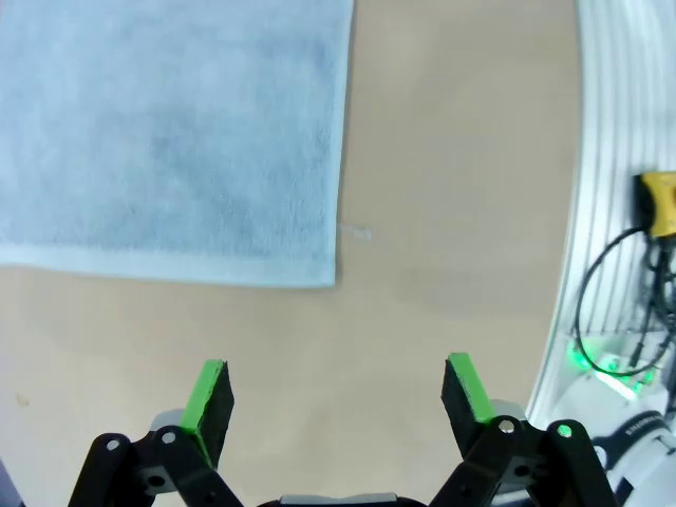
(1) In this picture, how far from the camera is the point at (169, 246)?
Solution: ~25.5cm
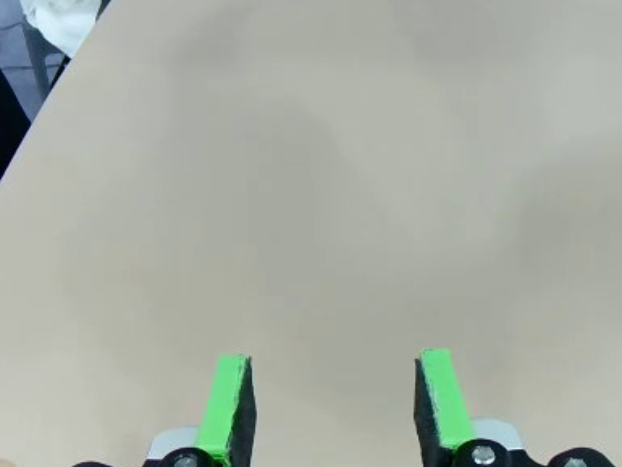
(2) In this picture, how far from the camera is the point at (281, 446)?
Solution: ~32.1cm
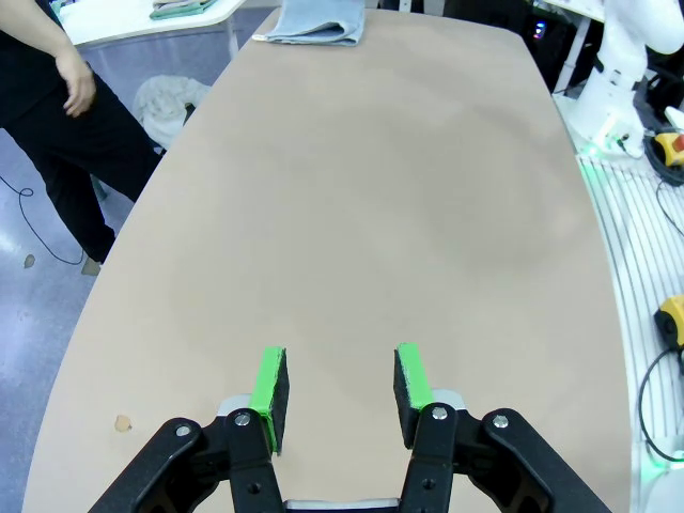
(3) In this picture, how far from the camera is the point at (182, 373)?
Solution: ~33.3cm
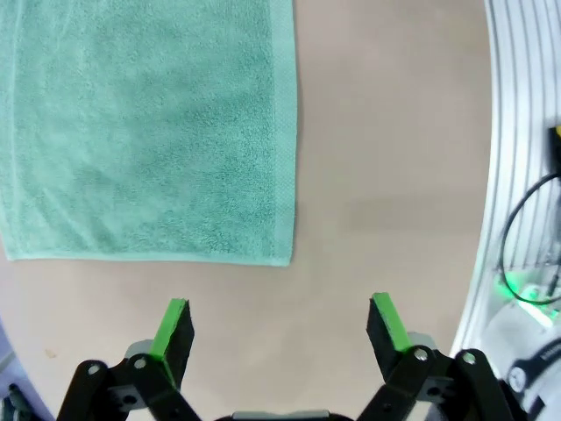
(4) In this picture, how far from the camera is the point at (49, 224)?
Solution: ~26.3cm
